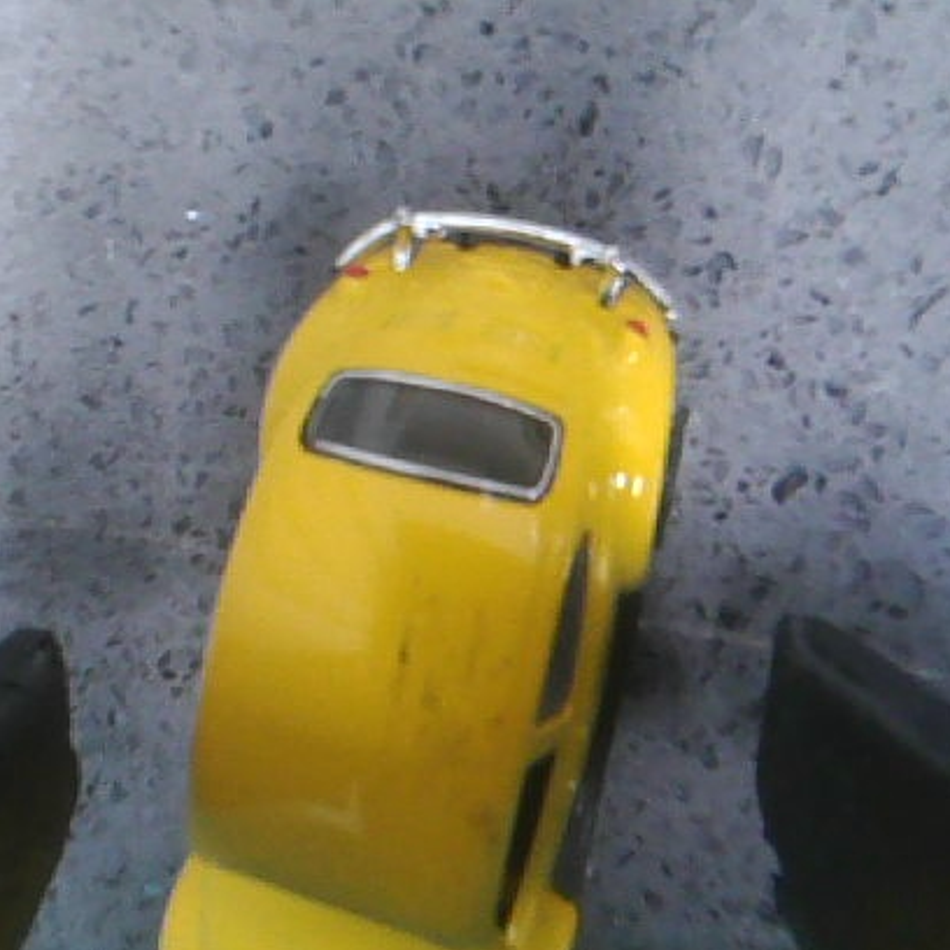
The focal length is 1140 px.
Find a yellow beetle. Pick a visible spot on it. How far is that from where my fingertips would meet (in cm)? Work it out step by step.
Where the fingertips would meet: pixel (402, 762), depth ~ 11.6 cm
Yellow beetle: pixel (443, 541), depth ~ 10.7 cm
Forward = object depth - fingertip depth = 10.7 - 11.6 = -0.9 cm
Right of the fingertips ~ 0.4 cm
Down from the fingertips ~ -2.3 cm
Distance = sqrt(forward**2 + right**2 + down**2) = sqrt((-0.9)**2 + 0.4**2 + (-2.3)**2) = 2.5 cm
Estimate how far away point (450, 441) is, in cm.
11.0
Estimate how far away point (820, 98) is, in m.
0.129
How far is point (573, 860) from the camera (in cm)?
14.0
